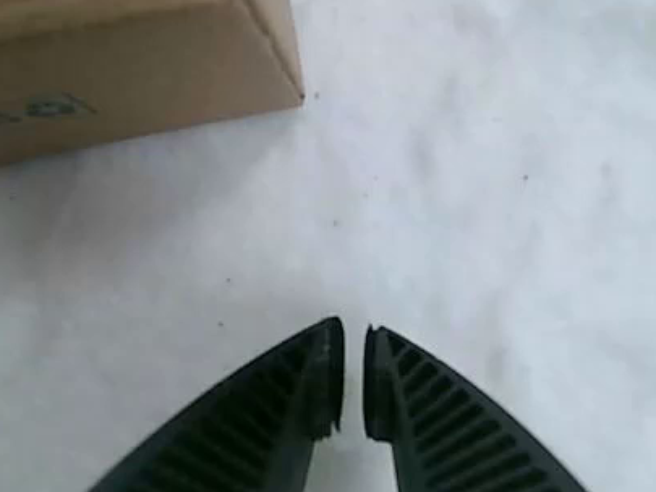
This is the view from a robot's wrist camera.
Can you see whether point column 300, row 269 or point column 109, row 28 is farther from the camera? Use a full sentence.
Between point column 109, row 28 and point column 300, row 269, the one that lies farther from the camera is point column 300, row 269.
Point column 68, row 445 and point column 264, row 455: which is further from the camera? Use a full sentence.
Comparing point column 68, row 445 with point column 264, row 455, the object at greater depth is point column 68, row 445.
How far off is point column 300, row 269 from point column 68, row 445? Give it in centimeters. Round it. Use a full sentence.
The Euclidean distance from point column 68, row 445 to point column 300, row 269 measures 7 centimetres.
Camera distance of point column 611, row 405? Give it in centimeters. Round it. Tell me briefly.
Point column 611, row 405 is at a depth of 15 centimetres.
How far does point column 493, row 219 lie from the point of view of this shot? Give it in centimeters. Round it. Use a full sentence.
The distance from the camera to point column 493, row 219 is 16 centimetres.
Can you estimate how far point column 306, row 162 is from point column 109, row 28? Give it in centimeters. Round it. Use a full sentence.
As the crow flies, point column 109, row 28 to point column 306, row 162 is 7 centimetres.
